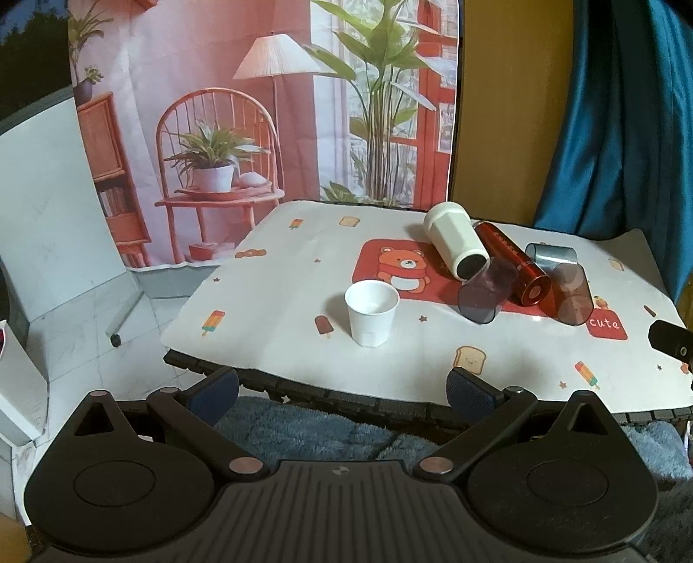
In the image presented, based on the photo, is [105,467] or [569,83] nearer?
[105,467]

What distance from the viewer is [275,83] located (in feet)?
2.375

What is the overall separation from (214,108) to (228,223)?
381 millimetres

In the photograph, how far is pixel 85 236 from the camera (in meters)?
1.224

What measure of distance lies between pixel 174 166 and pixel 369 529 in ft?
3.559

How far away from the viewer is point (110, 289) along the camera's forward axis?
1.358m

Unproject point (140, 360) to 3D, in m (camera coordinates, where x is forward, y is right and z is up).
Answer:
(1.019, -0.744, -0.253)

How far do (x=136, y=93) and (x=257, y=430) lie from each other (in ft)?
3.344

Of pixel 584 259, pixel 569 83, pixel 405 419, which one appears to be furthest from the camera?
pixel 584 259

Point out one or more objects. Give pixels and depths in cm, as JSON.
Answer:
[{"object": "red bottle", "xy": [529, 276], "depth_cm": 43.4}, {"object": "white tumbler", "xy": [455, 245], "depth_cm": 49.1}, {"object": "purple cup", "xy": [486, 291], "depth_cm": 40.1}, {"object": "brown cup", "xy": [571, 292], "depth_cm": 39.9}, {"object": "grey cup", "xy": [552, 255], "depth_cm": 47.1}, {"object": "tabletop", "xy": [433, 359], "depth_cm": 39.2}]

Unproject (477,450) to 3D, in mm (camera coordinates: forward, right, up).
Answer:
(63, 31, -36)

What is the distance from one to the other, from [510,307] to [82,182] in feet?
5.448

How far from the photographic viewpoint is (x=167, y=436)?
0.075 metres

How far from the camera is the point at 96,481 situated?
0.042 m

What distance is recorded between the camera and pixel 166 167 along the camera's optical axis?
34.56 inches

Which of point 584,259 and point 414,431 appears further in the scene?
point 584,259

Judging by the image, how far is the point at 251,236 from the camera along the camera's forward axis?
65.6 cm

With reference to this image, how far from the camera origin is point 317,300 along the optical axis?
0.487m
